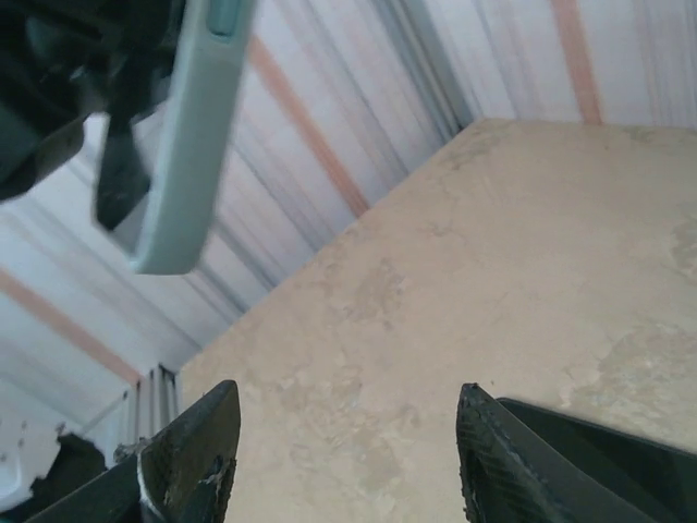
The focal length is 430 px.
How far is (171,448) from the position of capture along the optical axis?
6.9 centimetres

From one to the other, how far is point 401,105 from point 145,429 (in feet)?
2.30

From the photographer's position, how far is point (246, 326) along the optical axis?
70.9 centimetres

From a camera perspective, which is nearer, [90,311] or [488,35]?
[488,35]

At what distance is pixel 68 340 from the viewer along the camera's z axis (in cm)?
71.1

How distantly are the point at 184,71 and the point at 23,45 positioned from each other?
0.20 meters

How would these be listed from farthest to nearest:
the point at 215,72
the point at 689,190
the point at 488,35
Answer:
the point at 488,35 > the point at 689,190 > the point at 215,72

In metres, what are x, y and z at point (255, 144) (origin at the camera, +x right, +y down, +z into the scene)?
(-0.153, -0.194, 0.725)

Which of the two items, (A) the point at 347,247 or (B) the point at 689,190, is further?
(A) the point at 347,247

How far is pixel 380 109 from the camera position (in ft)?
2.59

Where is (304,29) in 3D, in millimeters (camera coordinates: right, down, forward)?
(-68, -373, 695)

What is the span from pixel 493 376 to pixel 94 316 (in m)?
0.64

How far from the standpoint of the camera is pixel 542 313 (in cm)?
41.4

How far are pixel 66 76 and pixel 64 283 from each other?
22.92 inches

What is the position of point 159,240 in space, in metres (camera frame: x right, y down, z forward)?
(-0.032, -0.003, 0.074)

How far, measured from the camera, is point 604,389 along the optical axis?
0.33m

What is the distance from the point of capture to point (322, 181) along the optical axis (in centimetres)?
79.1

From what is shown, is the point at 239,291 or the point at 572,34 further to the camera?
the point at 239,291

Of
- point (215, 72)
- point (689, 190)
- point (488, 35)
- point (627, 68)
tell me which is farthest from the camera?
point (488, 35)

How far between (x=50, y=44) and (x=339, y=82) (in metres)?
0.61

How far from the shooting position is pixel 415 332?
48.8 cm

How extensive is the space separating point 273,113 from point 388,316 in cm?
40.5

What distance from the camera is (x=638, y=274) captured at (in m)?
0.39
